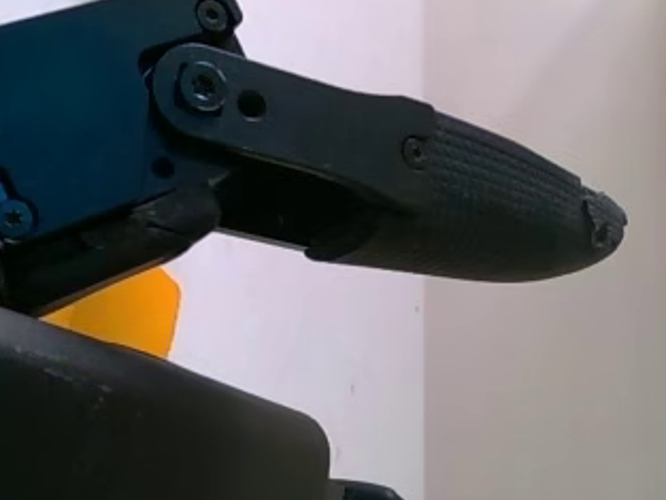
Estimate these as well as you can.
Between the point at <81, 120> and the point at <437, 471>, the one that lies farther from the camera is the point at <437, 471>.
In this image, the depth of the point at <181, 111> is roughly 8.4 centimeters.
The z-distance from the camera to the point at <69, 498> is 6.6 centimeters.
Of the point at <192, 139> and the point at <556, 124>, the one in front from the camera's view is the point at <192, 139>.
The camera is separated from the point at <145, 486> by 7.2 centimeters.
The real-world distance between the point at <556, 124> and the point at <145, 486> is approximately 65.5 centimeters.
